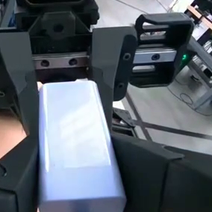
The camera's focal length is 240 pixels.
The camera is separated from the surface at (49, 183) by 7.4cm.
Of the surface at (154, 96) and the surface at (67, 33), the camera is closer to the surface at (67, 33).
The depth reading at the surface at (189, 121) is 306.1cm.
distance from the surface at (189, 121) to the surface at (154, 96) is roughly 49.0cm
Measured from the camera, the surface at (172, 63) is 20.1cm away.
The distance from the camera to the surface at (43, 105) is 9.5cm.
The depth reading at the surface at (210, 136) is 308.3cm.
